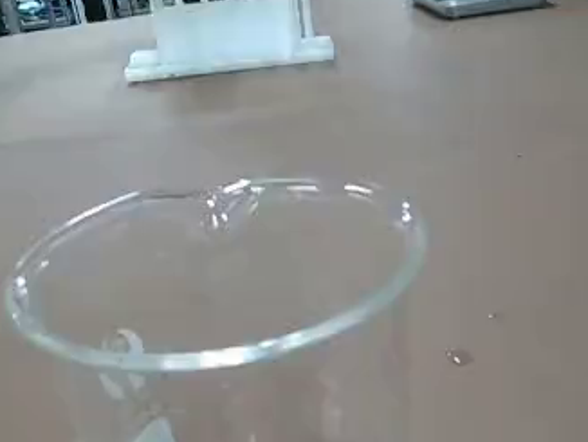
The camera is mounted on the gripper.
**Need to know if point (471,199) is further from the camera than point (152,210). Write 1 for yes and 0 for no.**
1

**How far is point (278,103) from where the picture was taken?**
61.7 cm

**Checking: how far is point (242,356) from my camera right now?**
14.6 cm

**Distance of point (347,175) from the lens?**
43.8 cm

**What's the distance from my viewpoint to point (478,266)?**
31.4 cm

